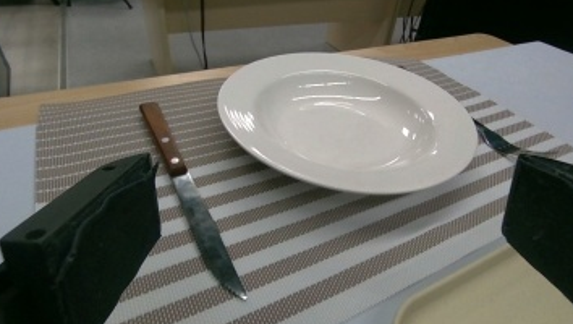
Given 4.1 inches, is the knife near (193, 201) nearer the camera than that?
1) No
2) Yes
1)
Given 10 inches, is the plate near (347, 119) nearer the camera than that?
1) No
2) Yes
1)
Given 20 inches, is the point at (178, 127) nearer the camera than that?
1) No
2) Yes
2)
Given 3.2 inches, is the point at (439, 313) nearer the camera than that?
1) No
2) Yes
1)
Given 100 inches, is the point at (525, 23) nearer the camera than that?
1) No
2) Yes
2)
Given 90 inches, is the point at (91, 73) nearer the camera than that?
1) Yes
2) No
1)
